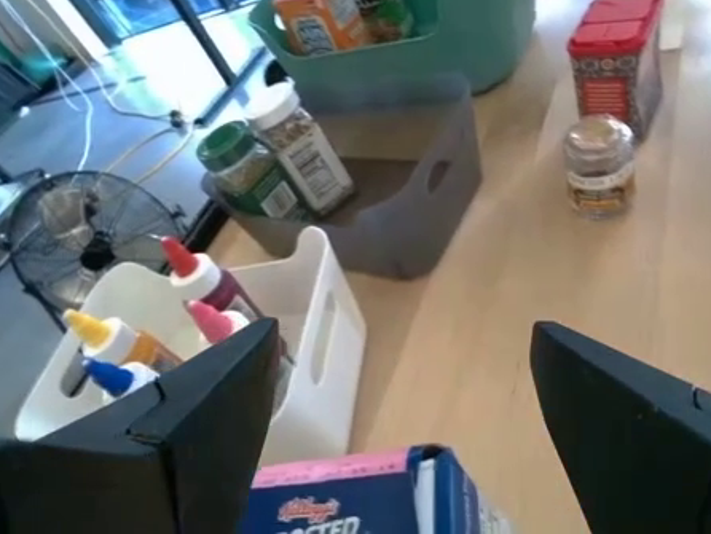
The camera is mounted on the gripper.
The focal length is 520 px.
<question>Which way must you shift to be aligned with the red box located at (614, 40): left or right? Tell me briefly.</question>
<answer>Right, as far as I can tell.</answer>
<question>Along the approach direction, how far must the gripper still advance to reach the red box located at (614, 40) (cm)? Tell me briefly.</question>
<answer>Looks like 25.4 cm.</answer>
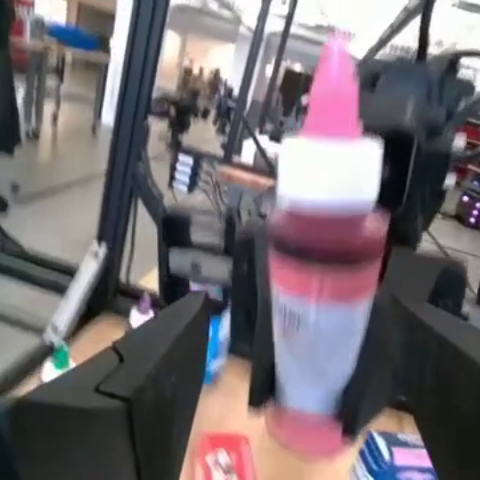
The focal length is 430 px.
<question>Along the approach direction, how far must the gripper still advance to reach the bottle located at (327, 220) (cm)? Tell me briefly.</question>
<answer>Looks like 1.4 cm.</answer>
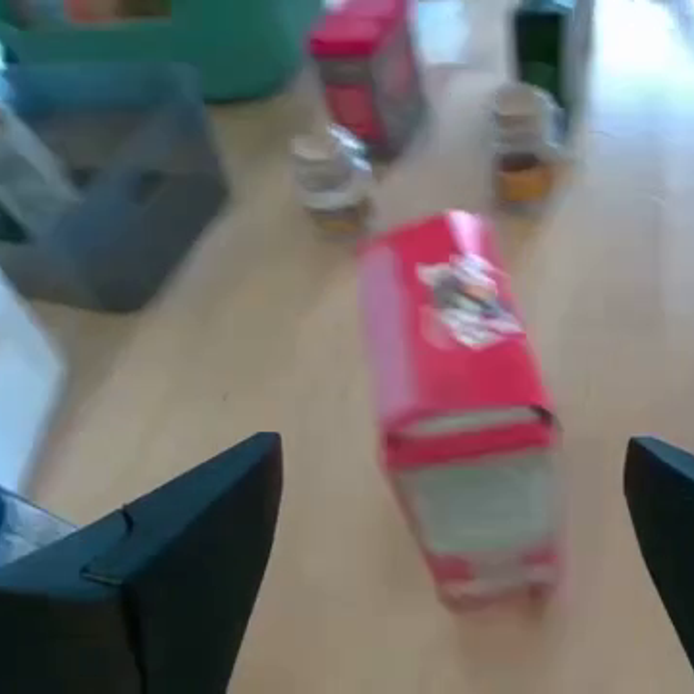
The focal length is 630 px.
<question>Along the approach direction, how far must the gripper still advance to reach the red box located at (461, 401) (cm)? Tell me briefly.</question>
<answer>Looks like 2.8 cm.</answer>
